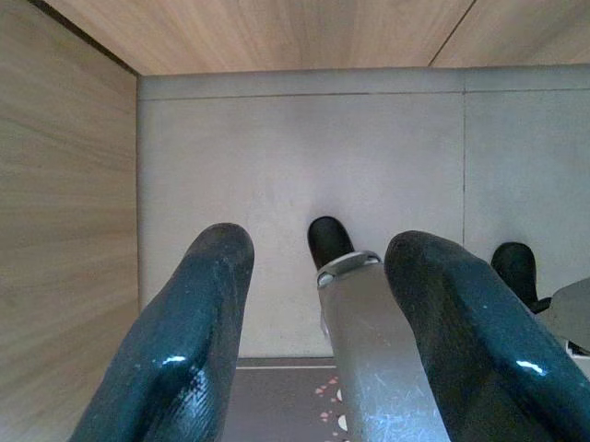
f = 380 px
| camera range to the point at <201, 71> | 608 mm |
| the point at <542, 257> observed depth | 636 mm |
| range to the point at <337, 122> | 645 mm |
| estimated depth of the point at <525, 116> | 631 mm |
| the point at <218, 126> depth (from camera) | 655 mm |
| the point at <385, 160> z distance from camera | 645 mm |
